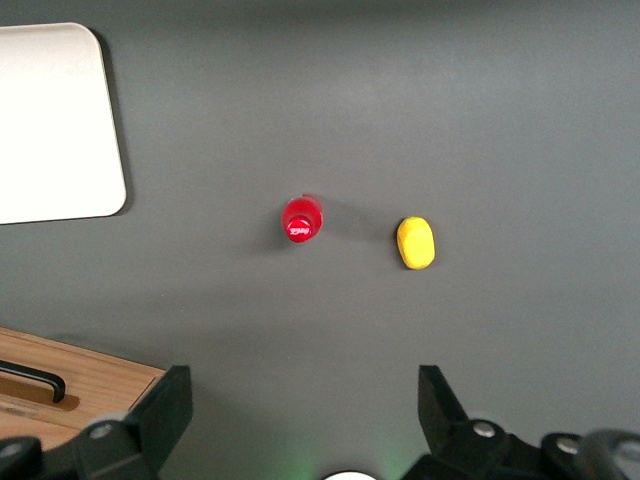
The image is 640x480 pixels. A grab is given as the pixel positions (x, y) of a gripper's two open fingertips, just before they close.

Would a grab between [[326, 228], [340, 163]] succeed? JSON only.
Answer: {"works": false, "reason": "misses"}

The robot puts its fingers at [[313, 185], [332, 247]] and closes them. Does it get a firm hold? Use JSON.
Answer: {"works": false, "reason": "misses"}

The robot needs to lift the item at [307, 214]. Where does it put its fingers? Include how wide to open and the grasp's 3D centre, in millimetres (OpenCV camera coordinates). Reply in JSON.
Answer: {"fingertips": [[275, 214], [323, 226]], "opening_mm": 56, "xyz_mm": [-29, -23, 444]}

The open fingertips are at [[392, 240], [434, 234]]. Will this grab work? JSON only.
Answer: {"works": true}

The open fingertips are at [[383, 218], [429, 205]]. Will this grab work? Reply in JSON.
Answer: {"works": false, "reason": "slips"}

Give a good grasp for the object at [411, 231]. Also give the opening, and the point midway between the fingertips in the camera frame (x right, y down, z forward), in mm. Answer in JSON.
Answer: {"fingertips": [[390, 246], [435, 234]], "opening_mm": 72, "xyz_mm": [136, 0, 591]}

